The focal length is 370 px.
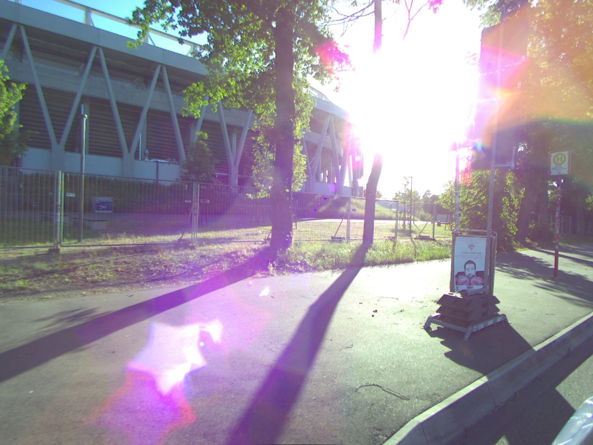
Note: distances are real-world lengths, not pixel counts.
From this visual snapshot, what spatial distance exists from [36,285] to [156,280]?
1777 mm

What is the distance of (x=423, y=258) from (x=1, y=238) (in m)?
13.1

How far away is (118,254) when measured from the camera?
8.71 m

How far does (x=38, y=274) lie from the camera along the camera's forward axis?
6.48 metres

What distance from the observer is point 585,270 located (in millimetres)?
10314

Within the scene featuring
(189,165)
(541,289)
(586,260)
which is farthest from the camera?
(189,165)

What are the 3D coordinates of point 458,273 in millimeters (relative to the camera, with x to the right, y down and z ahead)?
(2503, 755, 5668)

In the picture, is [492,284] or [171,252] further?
[171,252]

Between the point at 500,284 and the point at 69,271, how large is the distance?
838 centimetres

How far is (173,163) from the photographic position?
54.7 meters

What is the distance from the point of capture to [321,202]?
6215 cm

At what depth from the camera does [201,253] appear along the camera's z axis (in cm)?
934

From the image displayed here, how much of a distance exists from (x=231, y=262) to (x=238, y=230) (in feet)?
37.8

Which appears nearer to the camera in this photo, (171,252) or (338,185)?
(171,252)

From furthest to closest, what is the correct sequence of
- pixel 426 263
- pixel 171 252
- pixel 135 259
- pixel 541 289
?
pixel 426 263 > pixel 171 252 > pixel 135 259 > pixel 541 289

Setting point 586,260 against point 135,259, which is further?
point 586,260

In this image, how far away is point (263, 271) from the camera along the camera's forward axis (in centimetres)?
801

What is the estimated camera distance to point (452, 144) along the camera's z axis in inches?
237

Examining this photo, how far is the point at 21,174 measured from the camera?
40684 millimetres

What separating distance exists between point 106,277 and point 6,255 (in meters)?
3.77

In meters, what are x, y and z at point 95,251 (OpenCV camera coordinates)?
(-5.09, 0.70, 9.41)

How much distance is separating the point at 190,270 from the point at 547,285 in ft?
24.3

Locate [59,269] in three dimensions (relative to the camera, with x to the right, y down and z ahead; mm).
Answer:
(-4339, 818, 6824)
